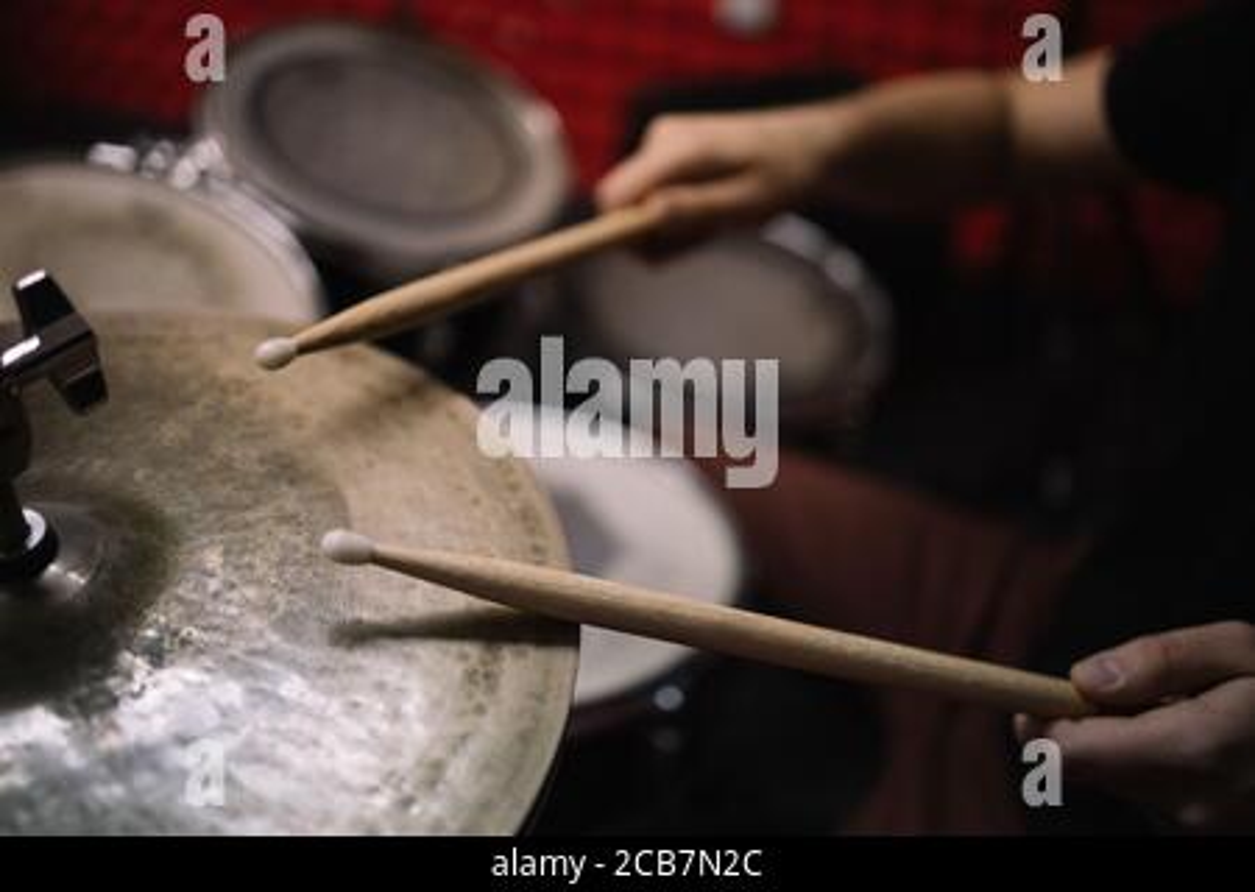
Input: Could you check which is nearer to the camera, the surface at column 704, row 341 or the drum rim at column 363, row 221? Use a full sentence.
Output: Between the surface at column 704, row 341 and the drum rim at column 363, row 221, the one closer to the camera is the drum rim at column 363, row 221.
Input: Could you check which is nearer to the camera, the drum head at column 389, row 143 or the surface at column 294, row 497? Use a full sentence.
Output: Between the drum head at column 389, row 143 and the surface at column 294, row 497, the one closer to the camera is the surface at column 294, row 497.
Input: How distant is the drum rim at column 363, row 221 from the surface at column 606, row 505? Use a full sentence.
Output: The surface at column 606, row 505 and the drum rim at column 363, row 221 sit about 0.9 feet from each other.
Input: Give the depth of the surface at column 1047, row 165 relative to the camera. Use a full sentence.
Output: The distance from the camera to the surface at column 1047, row 165 is 4.6 feet.
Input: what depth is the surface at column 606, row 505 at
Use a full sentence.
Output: From the lens, the surface at column 606, row 505 is about 4.6 feet away.
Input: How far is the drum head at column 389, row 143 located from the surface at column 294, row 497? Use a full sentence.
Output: Going straight from the drum head at column 389, row 143 to the surface at column 294, row 497 covers 2.0 feet.
